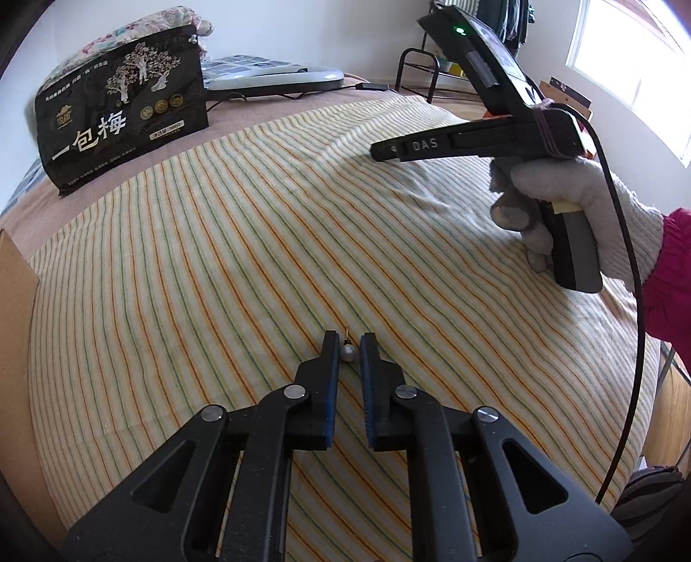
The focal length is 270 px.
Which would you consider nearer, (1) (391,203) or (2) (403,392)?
(2) (403,392)

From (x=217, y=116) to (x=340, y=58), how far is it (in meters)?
1.694

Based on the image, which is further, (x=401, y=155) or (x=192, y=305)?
(x=401, y=155)

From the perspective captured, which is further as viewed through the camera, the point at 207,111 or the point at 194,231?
the point at 207,111

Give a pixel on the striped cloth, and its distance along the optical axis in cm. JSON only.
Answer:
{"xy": [242, 241], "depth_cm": 15.1}

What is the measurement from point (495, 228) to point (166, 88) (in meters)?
0.376

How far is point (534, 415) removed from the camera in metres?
0.101

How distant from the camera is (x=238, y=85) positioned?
30.5cm

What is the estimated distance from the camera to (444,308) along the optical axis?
139mm

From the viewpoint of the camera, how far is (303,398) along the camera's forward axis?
0.075 meters

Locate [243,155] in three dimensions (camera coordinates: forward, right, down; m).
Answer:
(0.211, -0.092, -0.105)

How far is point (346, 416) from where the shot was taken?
0.331 feet

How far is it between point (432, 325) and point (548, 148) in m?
0.114

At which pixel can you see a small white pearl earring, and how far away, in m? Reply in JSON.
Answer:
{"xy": [347, 352], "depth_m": 0.115}

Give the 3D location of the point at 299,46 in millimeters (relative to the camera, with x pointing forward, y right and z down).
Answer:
(1199, -291, -1407)

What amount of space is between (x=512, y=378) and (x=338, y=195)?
163 mm

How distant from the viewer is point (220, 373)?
0.341 ft

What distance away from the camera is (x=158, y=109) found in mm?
209

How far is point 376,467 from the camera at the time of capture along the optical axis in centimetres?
8.8
